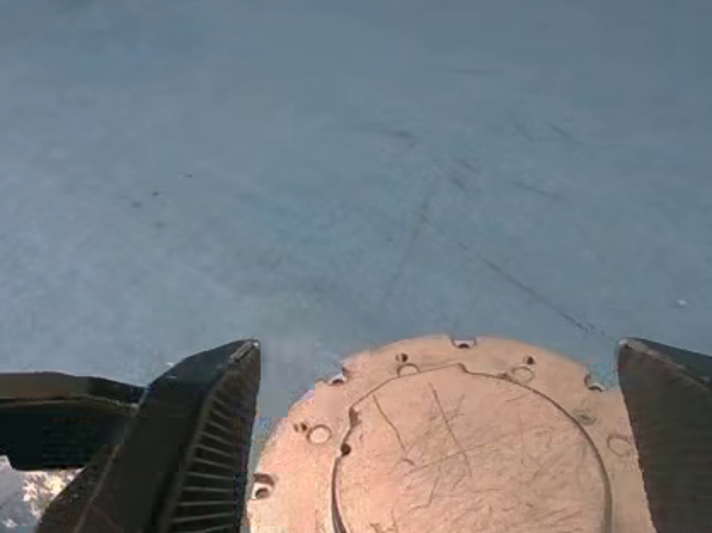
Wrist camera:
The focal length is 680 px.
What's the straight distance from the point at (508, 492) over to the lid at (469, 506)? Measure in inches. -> ~0.3 in
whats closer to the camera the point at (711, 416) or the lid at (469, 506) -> the point at (711, 416)
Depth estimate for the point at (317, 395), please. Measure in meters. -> ~0.169 m
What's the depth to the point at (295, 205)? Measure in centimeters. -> ~30.0 cm
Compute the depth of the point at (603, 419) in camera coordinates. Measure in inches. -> ~6.0 in
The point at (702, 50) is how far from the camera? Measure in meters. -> ~0.381 m
